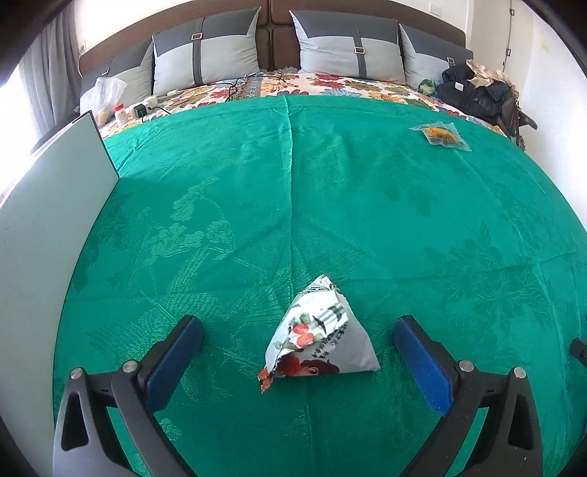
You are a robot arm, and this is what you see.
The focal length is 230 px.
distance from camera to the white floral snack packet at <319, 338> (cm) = 8.4
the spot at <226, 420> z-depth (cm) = 8.3
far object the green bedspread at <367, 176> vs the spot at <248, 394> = green bedspread at <367, 176>
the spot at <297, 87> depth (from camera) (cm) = 65.3
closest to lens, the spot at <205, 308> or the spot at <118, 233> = spot at <205, 308>
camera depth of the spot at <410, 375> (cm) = 9.5
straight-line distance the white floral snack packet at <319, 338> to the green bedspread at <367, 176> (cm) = 15.7
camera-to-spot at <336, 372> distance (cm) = 8.9
